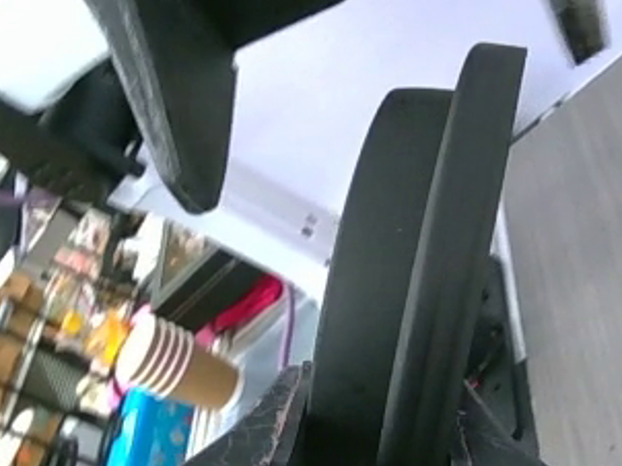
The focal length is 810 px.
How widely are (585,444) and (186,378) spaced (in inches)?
24.42

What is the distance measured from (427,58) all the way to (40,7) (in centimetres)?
50.9

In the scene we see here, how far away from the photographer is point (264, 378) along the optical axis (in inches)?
41.16

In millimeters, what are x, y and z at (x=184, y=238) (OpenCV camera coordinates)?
(-187, 9, 1238)

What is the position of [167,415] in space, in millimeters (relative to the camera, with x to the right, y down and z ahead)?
(-222, 286, 1276)

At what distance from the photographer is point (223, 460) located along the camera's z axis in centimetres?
9.5

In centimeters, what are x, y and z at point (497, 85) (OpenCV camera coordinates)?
(2.6, -2.0, 11.1)

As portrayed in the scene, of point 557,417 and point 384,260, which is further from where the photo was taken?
point 557,417

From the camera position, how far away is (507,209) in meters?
0.778

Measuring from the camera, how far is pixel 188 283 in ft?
3.834

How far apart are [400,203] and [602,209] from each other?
1.955 ft

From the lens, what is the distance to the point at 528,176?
0.779m

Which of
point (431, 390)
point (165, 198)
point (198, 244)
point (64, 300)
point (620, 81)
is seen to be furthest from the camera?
point (64, 300)

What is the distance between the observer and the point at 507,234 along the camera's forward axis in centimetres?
75.8

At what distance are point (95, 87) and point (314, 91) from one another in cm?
39.7

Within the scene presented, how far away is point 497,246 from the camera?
2.495ft

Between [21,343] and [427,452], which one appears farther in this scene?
[21,343]

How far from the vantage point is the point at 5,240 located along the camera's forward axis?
0.830 meters

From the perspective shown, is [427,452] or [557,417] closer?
[427,452]

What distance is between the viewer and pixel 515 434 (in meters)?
0.612

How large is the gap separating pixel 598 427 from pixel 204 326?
0.773 metres

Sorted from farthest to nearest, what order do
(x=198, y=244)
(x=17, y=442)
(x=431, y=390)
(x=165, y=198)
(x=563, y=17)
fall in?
(x=17, y=442)
(x=198, y=244)
(x=165, y=198)
(x=563, y=17)
(x=431, y=390)

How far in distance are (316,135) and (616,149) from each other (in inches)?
14.32
